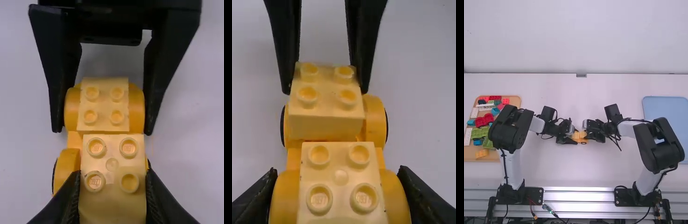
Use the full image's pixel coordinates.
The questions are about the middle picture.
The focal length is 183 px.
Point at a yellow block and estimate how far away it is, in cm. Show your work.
Pixel: (324, 126)
Edges: (289, 100), (363, 103)
Size in pixels = sqrt((363 - 289)^2 + (103 - 100)^2) = 74 px
Real size ≈ 3.3 cm
Distance = focal length * real size / size in pixels = 183 * 3.3 / 74 = 8.2 cm
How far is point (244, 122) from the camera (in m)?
0.131
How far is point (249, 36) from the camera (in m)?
0.197
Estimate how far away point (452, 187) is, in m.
0.108
